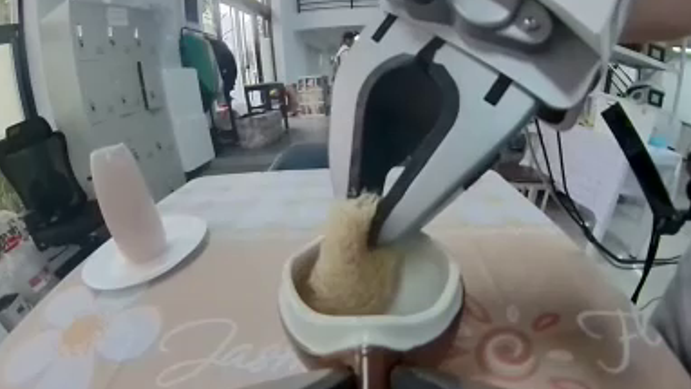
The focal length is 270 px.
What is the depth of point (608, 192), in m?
1.13
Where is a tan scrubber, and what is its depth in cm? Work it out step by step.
Location: (353, 279)
Edge pixels: (320, 243), (398, 272)
Size in pixels = √((398 - 320)² + (272 - 243)²) = 83 px
Physical size ≈ 4.5 cm
Depth = focal length × physical size / size in pixels = 270 × 4.5 / 83 = 14.6 cm
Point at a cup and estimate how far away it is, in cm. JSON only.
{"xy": [132, 218], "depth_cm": 23.2}
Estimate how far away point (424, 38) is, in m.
0.11
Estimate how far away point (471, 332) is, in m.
0.18
